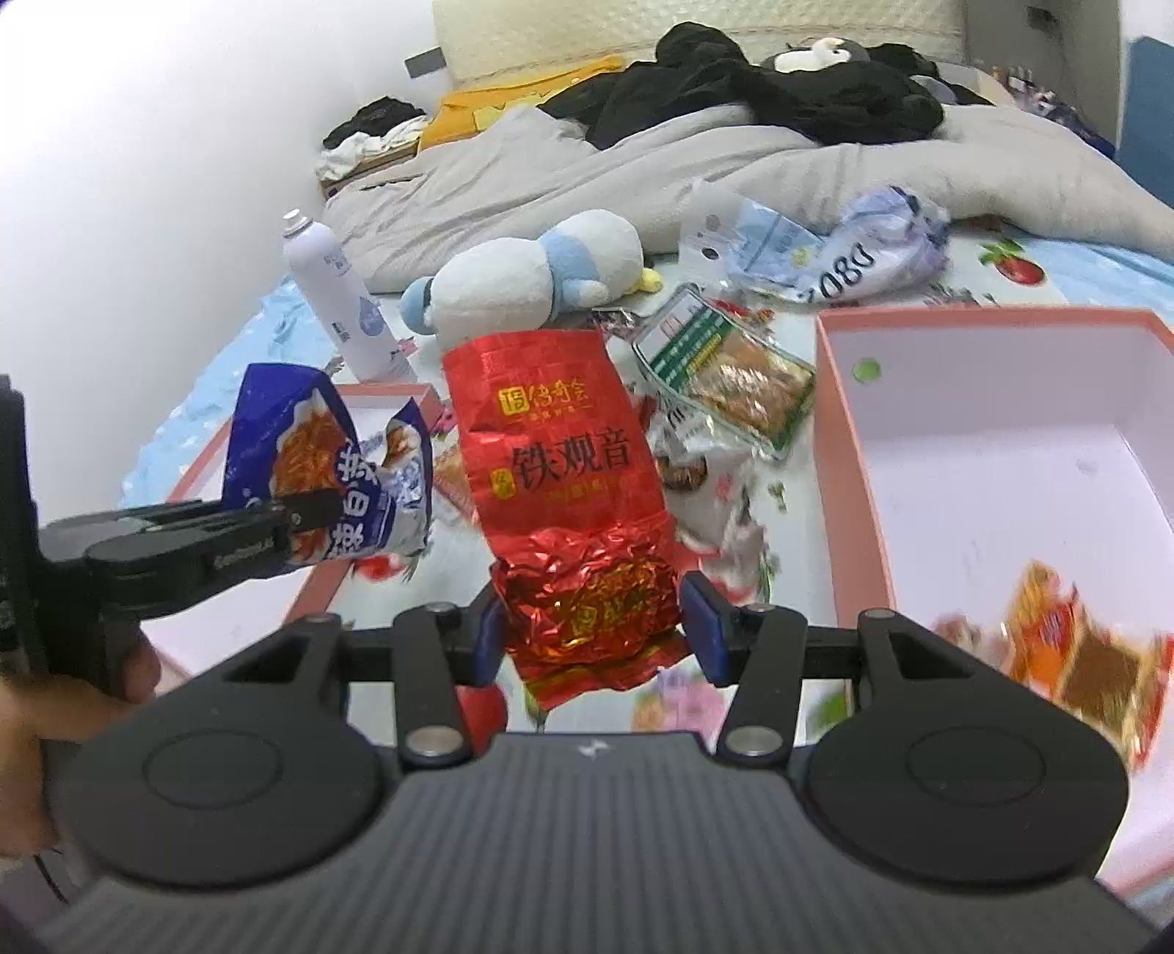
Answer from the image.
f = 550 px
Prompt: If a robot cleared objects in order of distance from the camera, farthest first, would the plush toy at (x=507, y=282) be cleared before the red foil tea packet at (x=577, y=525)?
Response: yes

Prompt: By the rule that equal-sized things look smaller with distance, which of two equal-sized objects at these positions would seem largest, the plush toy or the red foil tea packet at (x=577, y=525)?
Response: the red foil tea packet

